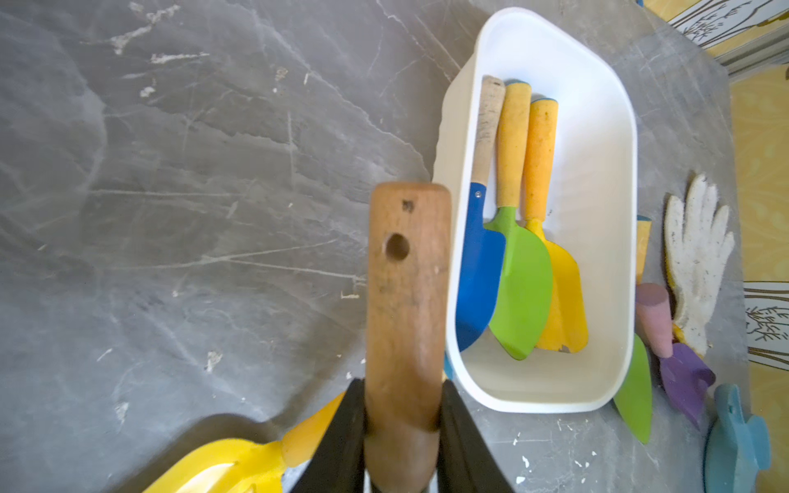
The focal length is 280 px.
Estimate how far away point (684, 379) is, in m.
0.32
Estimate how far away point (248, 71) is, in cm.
17.9
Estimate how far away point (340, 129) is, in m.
0.20
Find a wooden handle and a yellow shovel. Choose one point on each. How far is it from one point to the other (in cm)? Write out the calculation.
Wooden handle: at (409, 208), depth ≈ 6.9 cm
Yellow shovel: at (565, 332), depth ≈ 21.5 cm
Difference in the image plane ≈ 15.0 cm
Depth difference = 21.5 − 6.9 = 14.6 cm
Total distance = √(difference in the image plane² + depth difference²) = √(15.0² + 14.6²) = 20.9 cm
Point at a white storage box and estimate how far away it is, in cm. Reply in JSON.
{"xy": [524, 48], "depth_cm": 21.2}
